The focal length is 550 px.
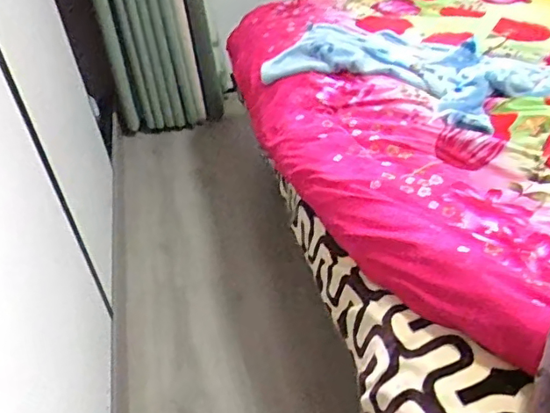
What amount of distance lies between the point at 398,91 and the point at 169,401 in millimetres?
924

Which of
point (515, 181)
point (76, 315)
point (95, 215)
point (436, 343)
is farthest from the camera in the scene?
point (95, 215)

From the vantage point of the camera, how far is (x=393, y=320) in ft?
2.834

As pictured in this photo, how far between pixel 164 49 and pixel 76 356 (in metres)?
1.211

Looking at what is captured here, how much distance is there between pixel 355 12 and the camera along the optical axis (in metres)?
1.727

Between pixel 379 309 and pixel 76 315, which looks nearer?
pixel 379 309

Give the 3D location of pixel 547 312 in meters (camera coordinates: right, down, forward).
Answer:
(0.366, 0.142, 0.741)

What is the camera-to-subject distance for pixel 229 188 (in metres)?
1.775

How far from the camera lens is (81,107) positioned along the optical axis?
5.562 feet

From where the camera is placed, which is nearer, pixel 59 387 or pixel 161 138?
pixel 59 387

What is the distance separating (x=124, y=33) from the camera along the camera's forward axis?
203.3 cm

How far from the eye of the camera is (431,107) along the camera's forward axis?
1211 mm

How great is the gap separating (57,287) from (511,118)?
1.113 metres

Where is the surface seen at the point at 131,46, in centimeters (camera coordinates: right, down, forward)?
(-54.2, -60.3, 208.2)

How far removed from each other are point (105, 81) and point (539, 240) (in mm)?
1768

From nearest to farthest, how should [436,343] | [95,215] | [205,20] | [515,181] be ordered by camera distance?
[436,343] → [515,181] → [95,215] → [205,20]

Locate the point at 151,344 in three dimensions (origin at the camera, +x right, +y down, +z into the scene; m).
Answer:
(-0.333, 0.372, 1.487)

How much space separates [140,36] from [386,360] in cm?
164.0

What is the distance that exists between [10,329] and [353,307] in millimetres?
884

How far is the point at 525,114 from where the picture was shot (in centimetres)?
118.8

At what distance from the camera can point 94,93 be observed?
7.187 ft

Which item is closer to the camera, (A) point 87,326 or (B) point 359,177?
(B) point 359,177

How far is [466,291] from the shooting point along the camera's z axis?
30.96 inches
